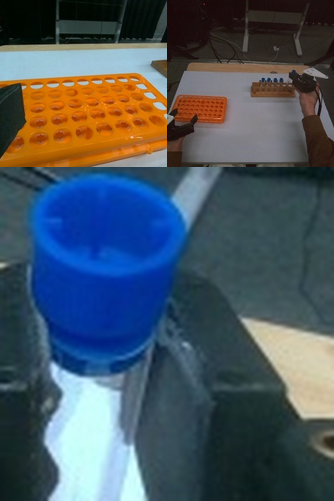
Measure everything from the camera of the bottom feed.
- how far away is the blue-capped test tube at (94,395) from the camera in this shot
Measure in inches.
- approximately 3.0 in
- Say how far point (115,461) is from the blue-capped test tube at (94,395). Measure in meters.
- approximately 0.012 m
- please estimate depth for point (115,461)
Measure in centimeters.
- approximately 8.6 cm
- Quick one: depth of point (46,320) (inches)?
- approximately 2.8 in
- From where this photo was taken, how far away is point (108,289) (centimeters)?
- approximately 6.5 cm
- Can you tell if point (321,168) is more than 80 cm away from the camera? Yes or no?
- yes
